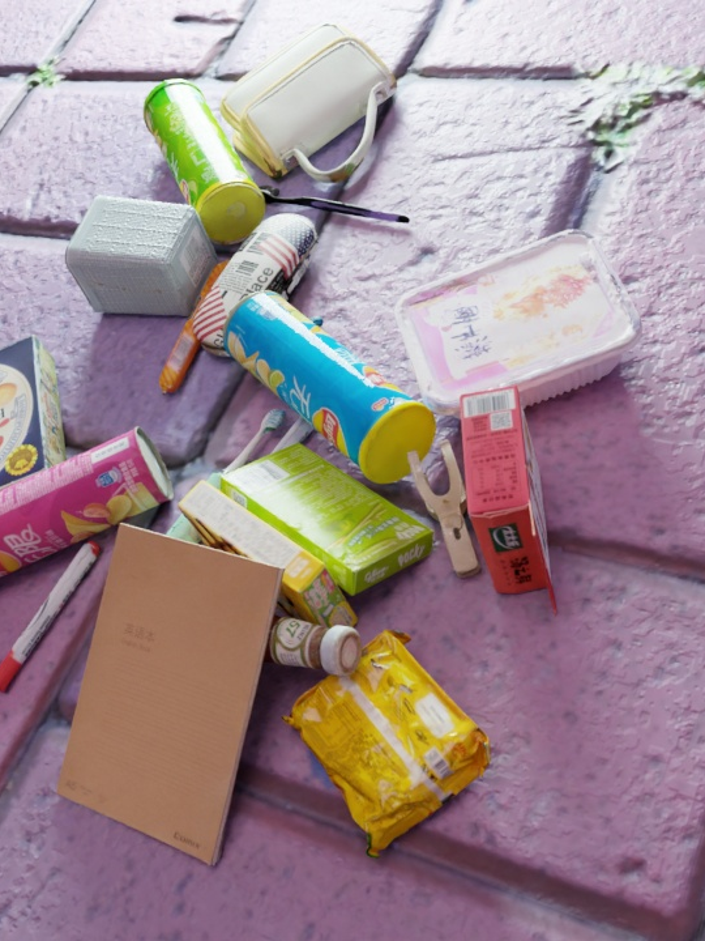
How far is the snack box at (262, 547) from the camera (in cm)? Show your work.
Edge pixels: (187, 493), (353, 624)
Real size parallel to the image plane ≈ 16.1 cm
Apparent size = √((353 - 187)² + (624 - 493)²) = 211 px
Focal length ≈ 1200 px
Depth = focal length × real size / apparent size = 1200 × 16.1 / 211 = 91.6 cm
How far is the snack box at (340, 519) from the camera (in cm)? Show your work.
Edge pixels: (219, 482), (432, 548)
Real size parallel to the image plane ≈ 17.3 cm
Apparent size = √((432 - 219)² + (548 - 482)²) = 223 px
Depth = focal length × real size / apparent size = 1200 × 17.3 / 223 = 93.1 cm
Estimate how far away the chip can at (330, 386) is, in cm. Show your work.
Edge pixels: (243, 300), (422, 458)
Real size parallel to the image plane ≈ 19.6 cm
Apparent size = √((422 - 243)² + (458 - 300)²) = 239 px
Depth = focal length × real size / apparent size = 1200 × 19.6 / 239 = 98.4 cm
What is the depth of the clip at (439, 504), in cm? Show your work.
Edge pixels: (439, 444), (479, 567)
Real size parallel to the image plane ≈ 10.0 cm
Apparent size = √((479 - 439)² + (567 - 444)²) = 129 px
Depth = focal length × real size / apparent size = 1200 × 10.0 / 129 = 93.0 cm
